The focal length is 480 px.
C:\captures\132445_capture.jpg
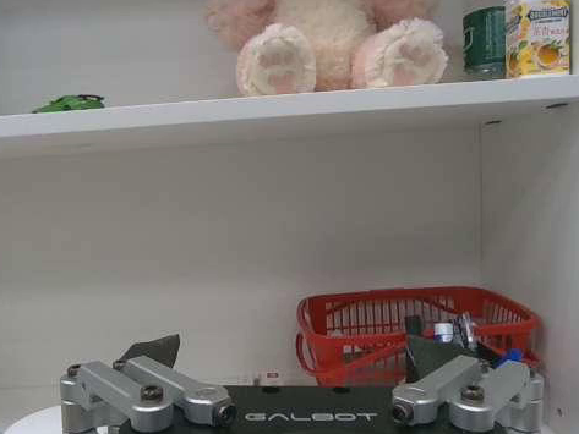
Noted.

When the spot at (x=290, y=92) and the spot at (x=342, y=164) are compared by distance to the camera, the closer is the spot at (x=290, y=92).
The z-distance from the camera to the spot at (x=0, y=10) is 623 mm.
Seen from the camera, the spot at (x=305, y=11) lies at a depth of 493 mm.
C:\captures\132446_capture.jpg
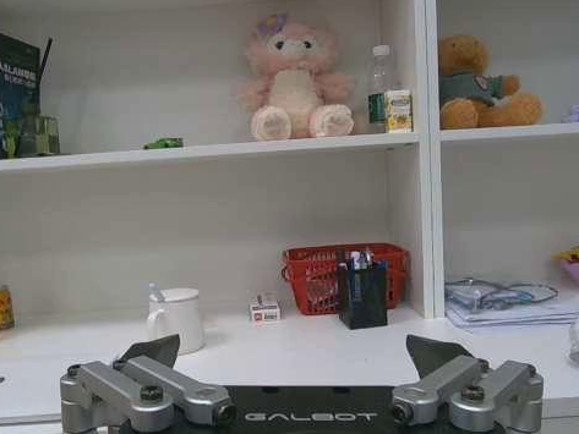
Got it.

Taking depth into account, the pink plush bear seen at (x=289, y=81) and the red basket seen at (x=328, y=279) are 400 mm apart.
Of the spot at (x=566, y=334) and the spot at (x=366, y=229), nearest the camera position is the spot at (x=566, y=334).
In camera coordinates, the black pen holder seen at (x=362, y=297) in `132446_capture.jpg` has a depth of 860 mm.
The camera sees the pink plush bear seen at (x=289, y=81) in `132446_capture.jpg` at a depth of 960 mm.
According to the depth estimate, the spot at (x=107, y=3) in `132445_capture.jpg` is 623 mm from the camera.
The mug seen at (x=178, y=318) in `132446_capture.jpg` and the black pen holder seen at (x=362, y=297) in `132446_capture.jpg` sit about 326 mm from each other.
